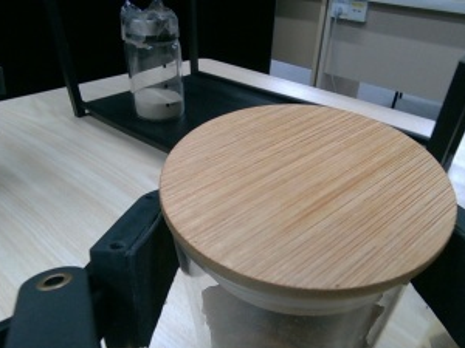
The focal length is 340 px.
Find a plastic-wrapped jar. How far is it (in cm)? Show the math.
Position in the image: (151, 25)
Endpoints: (127, 63), (181, 57)
Apparent span = sqrt((181 - 127)^2 + (63 - 57)^2) = 54 px
True span ≈ 5.6 cm
Distance = focal length * true span / apparent span = 340 * 5.6 / 54 = 35.3 cm
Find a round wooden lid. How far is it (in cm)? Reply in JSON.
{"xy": [307, 197], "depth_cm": 6.9}
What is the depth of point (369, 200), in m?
0.069
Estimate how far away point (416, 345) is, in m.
0.186
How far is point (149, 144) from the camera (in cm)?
36.0
